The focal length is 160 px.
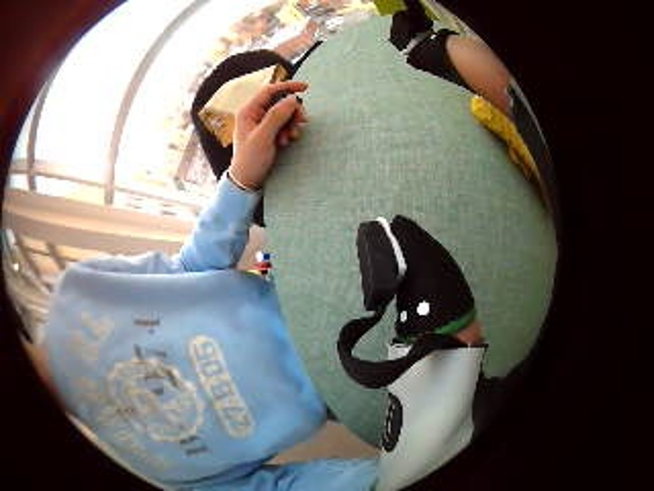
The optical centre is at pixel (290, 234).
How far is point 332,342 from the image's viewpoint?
14.0cm

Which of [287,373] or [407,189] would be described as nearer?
[407,189]

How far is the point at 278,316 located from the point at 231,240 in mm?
144

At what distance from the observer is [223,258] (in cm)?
27.0

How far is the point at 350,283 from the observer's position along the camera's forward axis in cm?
13.6

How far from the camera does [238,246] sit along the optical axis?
27.2 centimetres

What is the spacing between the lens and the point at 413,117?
101mm

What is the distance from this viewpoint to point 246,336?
180 millimetres

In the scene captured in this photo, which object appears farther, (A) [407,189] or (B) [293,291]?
(B) [293,291]

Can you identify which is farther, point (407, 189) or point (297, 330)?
point (297, 330)

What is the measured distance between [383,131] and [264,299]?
0.901ft

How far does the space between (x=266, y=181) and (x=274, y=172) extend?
1.7cm

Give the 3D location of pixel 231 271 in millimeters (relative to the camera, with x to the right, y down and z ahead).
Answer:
(-104, 65, 271)

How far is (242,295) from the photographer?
0.772 feet

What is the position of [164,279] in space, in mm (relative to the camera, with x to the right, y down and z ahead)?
(-195, 69, 199)

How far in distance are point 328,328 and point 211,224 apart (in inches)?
8.80

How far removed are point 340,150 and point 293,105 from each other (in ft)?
0.260

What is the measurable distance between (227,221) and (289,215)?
0.109 metres

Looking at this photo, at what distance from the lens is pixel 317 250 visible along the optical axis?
0.160 meters

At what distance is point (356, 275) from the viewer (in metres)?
0.133

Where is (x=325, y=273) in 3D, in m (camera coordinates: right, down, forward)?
(0.036, 0.038, 0.153)
